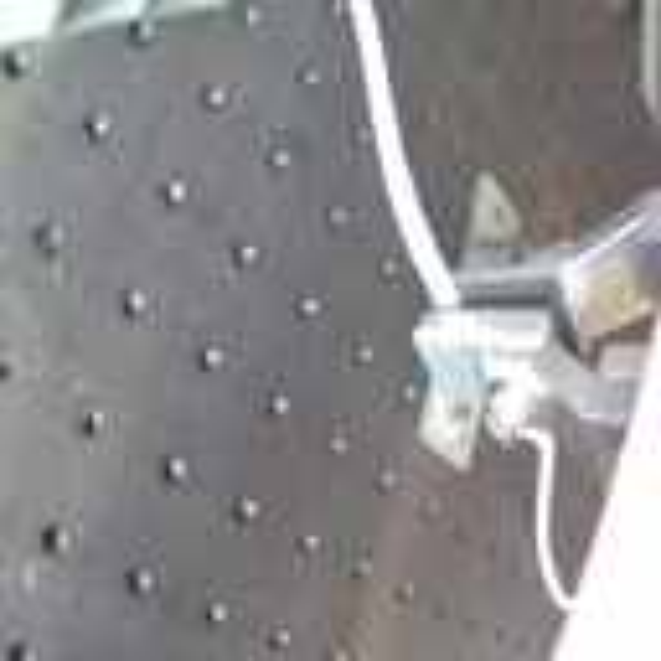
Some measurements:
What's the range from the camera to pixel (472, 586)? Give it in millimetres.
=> 217
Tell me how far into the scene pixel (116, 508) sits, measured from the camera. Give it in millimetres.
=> 129
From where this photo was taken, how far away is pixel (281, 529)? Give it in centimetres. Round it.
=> 16
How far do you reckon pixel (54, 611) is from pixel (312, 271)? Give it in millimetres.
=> 104
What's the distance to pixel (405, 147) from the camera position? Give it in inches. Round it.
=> 8
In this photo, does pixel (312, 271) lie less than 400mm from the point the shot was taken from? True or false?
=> true
